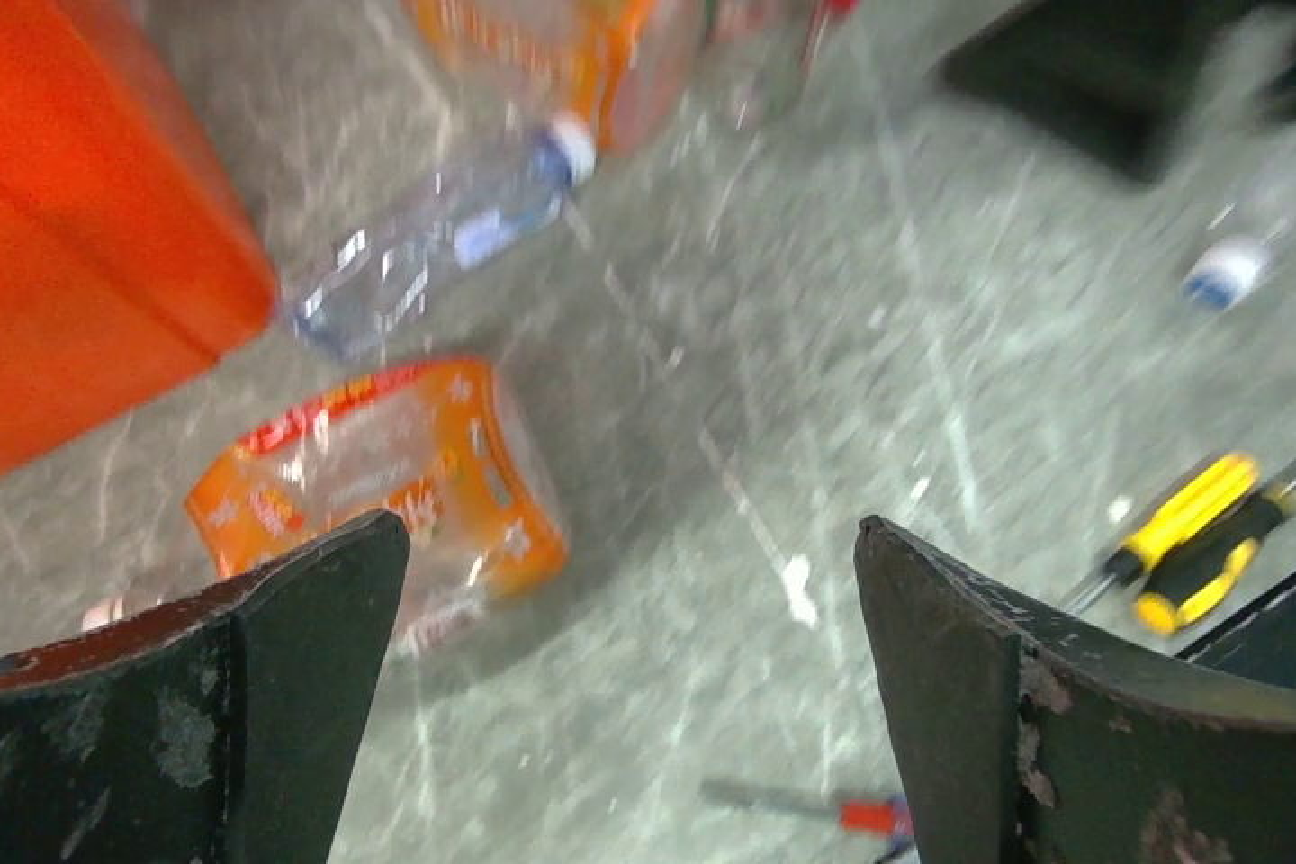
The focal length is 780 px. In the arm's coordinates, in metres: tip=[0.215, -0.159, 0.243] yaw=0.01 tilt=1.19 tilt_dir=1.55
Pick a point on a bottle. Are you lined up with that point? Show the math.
Bottle: at (490, 197)
Spot straight below the gripper: (606, 618)
Offset right in the image ≈ -0.065 m
Offset up in the image ≈ 0.198 m
Image right, in the arm's axes = (cos(yaw), sin(yaw)) = (cos(0.01), sin(0.01)) = (1.000, 0.010)
Image up, in the arm's axes = (-sin(yaw), cos(yaw)) = (-0.010, 1.000)
Move = offset right · image right + offset up · image up = -0.065 · (1.000, 0.010) + 0.198 · (-0.010, 1.000) = (-0.067, 0.197) m
Goal = tip + move = (0.215, -0.159) + (-0.067, 0.197) = (0.148, 0.038) m
Length of the move = √((-0.067)² + 0.197²) = 0.208 m
Lined up (within 0.02 m)? 0.208 ≥ 0.02, so no
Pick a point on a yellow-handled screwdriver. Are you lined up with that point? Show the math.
Yellow-handled screwdriver: at (1194, 576)
Spot straight below the gripper: (606, 618)
Offset right in the image ≈ 0.277 m
Offset up in the image ≈ 0.022 m
Image right, in the arm's axes = (cos(yaw), sin(yaw)) = (cos(0.01), sin(0.01)) = (1.000, 0.010)
Image up, in the arm's axes = (-sin(yaw), cos(yaw)) = (-0.010, 1.000)
Move = offset right · image right + offset up · image up = 0.277 · (1.000, 0.010) + 0.022 · (-0.010, 1.000) = (0.277, 0.025) m
Goal = tip + move = (0.215, -0.159) + (0.277, 0.025) = (0.492, -0.134) m
Length of the move = √(0.277² + 0.025²) = 0.278 m
Lined up (within 0.02 m)? 0.278 ≥ 0.02, so no
